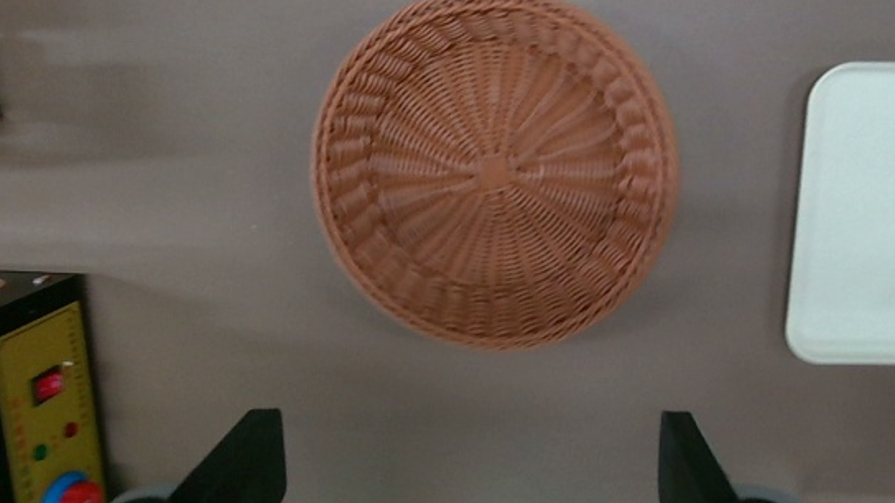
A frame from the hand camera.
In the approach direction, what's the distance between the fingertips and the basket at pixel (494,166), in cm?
39.6
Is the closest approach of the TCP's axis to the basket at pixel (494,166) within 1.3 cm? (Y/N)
N
